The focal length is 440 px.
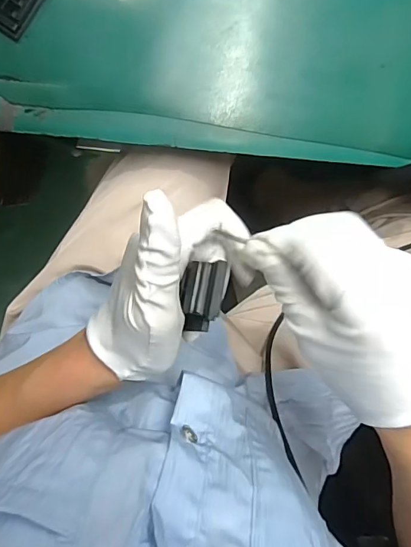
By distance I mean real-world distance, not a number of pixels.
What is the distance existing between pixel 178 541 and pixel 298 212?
82.3 cm

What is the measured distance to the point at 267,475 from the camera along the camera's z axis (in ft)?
0.880

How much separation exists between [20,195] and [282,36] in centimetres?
83.2

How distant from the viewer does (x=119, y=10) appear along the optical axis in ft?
1.272

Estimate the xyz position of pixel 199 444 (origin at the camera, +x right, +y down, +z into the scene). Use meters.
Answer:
(-0.005, 0.103, 0.282)

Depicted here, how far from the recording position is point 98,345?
263 mm

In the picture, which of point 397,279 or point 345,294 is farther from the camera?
point 397,279

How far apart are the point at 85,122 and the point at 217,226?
0.214 meters

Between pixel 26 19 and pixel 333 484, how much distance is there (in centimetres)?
55.0

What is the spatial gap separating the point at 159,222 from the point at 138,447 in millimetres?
126

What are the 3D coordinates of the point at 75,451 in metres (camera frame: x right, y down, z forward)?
(-0.067, 0.090, 0.232)

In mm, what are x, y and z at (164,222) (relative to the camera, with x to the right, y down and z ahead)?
(-20, -25, 208)

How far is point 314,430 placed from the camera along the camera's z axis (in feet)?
1.532

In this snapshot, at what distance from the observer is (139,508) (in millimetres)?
217

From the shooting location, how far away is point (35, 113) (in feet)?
1.261

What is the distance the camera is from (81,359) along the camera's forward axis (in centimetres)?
27.9

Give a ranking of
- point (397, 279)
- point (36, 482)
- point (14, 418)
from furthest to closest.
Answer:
point (14, 418), point (397, 279), point (36, 482)

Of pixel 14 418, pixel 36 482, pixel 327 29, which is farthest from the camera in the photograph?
pixel 327 29

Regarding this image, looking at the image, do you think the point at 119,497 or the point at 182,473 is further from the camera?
the point at 182,473

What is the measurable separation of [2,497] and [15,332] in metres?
0.252

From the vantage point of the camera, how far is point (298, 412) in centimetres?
45.3

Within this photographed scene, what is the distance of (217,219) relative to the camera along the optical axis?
254 mm

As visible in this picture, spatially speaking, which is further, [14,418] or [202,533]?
[14,418]
